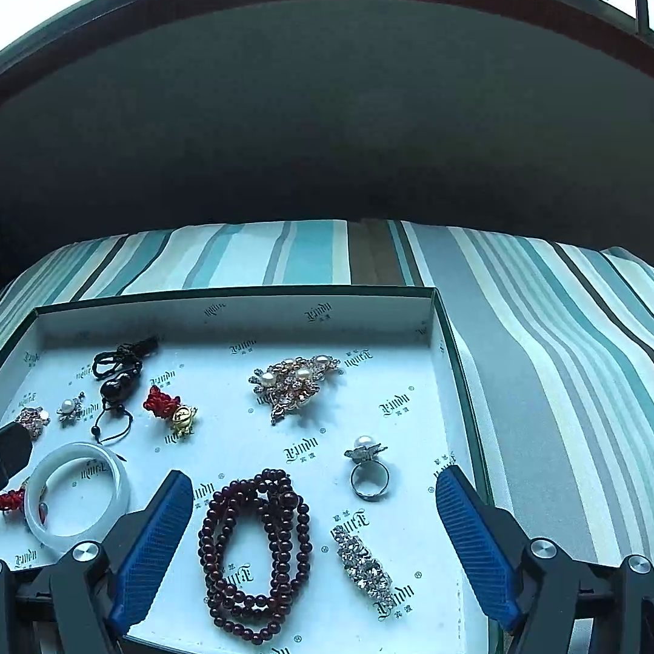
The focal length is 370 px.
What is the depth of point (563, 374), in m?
0.219
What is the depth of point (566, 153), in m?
0.475
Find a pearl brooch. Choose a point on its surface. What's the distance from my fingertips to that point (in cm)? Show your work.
Where the fingertips would meet: at (318, 479), depth ≈ 12.9 cm
Pearl brooch: at (295, 380), depth ≈ 21.4 cm
Forward = object depth - fingertip depth = 21.4 - 12.9 = 8.5 cm
Right of the fingertips ≈ -1.2 cm
Down from the fingertips ≈ -3.5 cm
Total distance = √(forward² + right² + down²) = √(8.5² + (-1.2)² + (-3.5)²) = 9.3 cm
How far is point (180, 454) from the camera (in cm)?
19.6
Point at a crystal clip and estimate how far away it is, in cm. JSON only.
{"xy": [364, 567], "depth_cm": 14.1}
